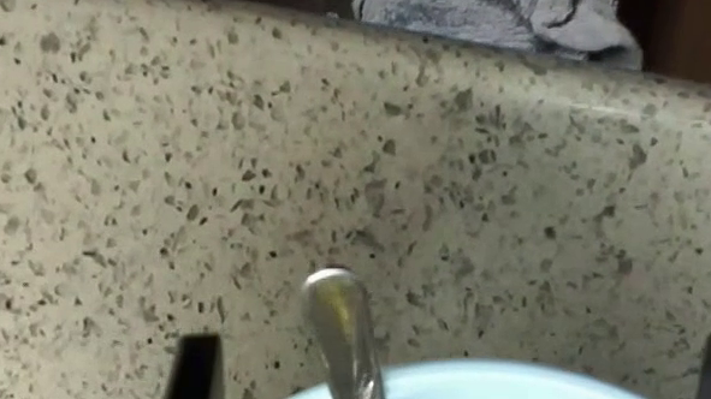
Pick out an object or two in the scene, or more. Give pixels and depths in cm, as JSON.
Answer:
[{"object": "metal spoon", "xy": [351, 379], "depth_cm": 18.1}]

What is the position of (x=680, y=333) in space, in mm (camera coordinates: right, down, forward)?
(102, 43, 281)

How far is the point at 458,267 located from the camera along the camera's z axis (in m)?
0.273

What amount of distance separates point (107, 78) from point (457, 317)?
12.8 cm

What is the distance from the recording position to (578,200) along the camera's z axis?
0.275 meters

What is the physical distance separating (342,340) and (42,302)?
5.02 inches

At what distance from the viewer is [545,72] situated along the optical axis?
0.894ft

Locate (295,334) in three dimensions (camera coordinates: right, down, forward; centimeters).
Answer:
(-1.9, 4.2, 27.0)

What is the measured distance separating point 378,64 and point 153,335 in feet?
0.349

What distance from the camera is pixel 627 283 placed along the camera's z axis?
27.8cm

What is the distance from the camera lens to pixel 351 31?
0.877ft

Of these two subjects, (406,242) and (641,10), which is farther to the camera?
(641,10)

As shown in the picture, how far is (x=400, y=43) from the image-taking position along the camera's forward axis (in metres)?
0.268

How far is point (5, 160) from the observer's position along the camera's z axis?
0.844 feet

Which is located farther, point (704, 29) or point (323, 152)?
point (704, 29)

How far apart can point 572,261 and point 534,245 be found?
13 millimetres

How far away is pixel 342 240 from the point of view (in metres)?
0.269
